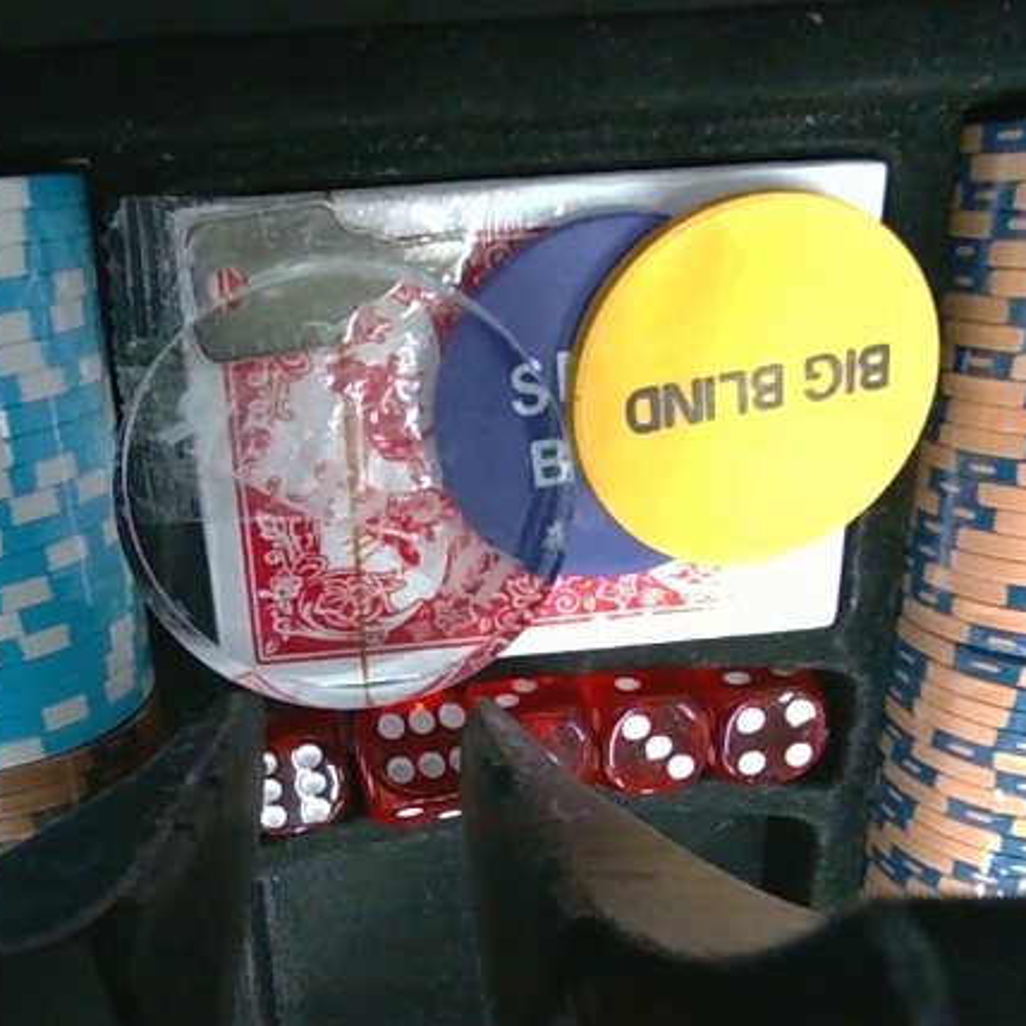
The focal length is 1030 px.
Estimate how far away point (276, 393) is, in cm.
12.9
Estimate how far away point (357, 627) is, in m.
0.142
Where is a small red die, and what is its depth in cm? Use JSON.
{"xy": [651, 716], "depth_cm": 15.7}
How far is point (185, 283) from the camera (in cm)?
12.6
